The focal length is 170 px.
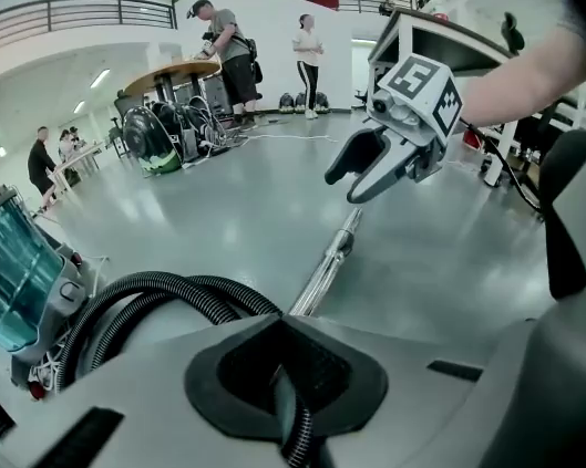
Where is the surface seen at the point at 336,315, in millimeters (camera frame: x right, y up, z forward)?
(74, -137, 264)

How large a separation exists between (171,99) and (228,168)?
1.211m

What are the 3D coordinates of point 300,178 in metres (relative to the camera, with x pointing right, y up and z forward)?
(0.032, 0.217, 0.637)

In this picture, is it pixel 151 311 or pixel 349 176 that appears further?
pixel 349 176

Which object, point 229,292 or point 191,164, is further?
point 191,164

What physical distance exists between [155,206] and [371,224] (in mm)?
776

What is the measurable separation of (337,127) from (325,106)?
1.831 meters

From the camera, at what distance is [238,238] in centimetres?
40.4

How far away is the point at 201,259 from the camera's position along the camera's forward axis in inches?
13.92

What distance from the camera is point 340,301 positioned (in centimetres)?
28.3

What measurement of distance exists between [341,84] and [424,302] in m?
4.084

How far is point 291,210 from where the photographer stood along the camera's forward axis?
0.482 m

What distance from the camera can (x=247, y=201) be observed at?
0.526 metres

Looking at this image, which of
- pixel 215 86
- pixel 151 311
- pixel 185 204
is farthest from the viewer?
pixel 215 86

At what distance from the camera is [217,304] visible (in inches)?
8.81

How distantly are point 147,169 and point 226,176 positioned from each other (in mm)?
591

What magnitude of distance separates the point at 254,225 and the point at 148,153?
0.809 meters

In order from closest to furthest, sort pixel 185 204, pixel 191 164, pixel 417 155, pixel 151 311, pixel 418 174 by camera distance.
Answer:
pixel 417 155 < pixel 418 174 < pixel 151 311 < pixel 185 204 < pixel 191 164

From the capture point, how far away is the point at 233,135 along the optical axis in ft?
4.615

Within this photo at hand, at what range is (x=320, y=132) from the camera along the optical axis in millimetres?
1365

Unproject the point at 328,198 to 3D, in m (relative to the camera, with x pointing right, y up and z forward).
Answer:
(0.114, 0.113, 0.529)

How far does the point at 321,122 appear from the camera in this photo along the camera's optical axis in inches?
74.05

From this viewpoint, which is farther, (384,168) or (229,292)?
(229,292)
